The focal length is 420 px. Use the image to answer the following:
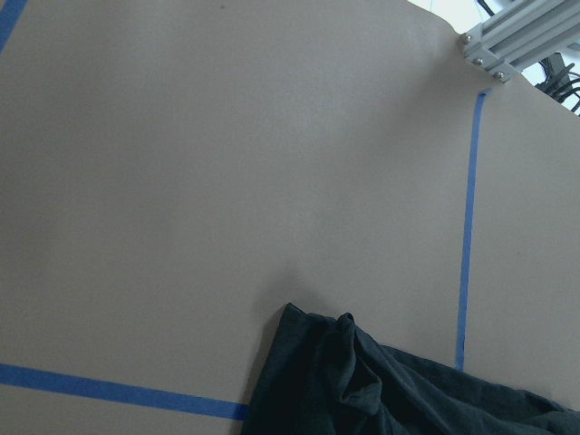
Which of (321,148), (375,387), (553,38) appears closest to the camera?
(375,387)

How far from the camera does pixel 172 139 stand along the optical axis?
291mm

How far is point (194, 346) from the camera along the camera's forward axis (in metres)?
0.271

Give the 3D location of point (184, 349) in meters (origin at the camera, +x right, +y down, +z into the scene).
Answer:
(-0.067, 0.082, 0.268)

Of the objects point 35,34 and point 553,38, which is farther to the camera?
point 553,38

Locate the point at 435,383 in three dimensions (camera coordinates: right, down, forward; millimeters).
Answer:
(116, 132, 338)

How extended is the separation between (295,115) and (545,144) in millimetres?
324

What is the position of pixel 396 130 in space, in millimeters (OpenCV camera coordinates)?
(97, -82, 385)

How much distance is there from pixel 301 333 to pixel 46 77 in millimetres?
233

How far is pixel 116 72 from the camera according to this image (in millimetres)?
282

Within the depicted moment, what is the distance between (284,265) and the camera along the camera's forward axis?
30.7 centimetres

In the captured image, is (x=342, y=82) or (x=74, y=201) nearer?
(x=74, y=201)

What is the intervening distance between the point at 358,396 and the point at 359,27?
0.316 metres

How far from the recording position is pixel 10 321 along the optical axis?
23.1cm

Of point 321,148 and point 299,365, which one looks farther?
point 321,148

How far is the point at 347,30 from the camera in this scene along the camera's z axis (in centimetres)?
38.3

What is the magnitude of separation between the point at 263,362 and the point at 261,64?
225mm

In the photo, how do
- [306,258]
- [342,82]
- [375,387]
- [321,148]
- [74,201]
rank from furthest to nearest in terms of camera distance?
[342,82] > [321,148] > [306,258] > [375,387] > [74,201]

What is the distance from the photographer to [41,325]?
0.777 ft

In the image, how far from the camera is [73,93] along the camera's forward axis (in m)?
0.268

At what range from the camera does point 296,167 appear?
329 mm

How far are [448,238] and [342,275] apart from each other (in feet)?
0.400

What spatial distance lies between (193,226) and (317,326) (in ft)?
0.361
